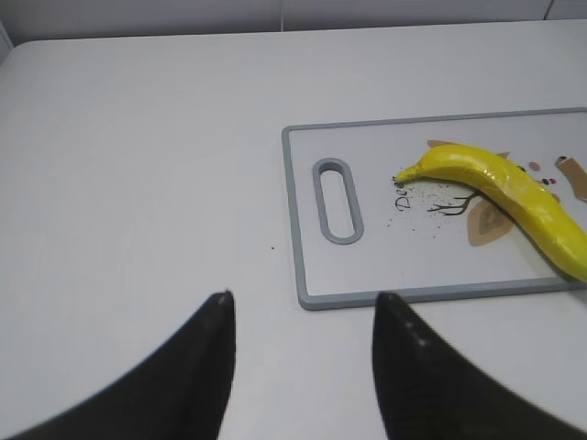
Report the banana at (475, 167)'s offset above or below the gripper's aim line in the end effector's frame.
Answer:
Shift 4.3 cm down.
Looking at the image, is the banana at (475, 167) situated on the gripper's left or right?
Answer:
Easy: right.
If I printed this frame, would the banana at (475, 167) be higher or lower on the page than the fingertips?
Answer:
The banana at (475, 167) is higher in the frame.
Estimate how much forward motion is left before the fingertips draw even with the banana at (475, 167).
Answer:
Around 31.8 cm to go.
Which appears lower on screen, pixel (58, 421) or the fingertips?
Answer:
Pixel (58, 421) is lower in the picture.
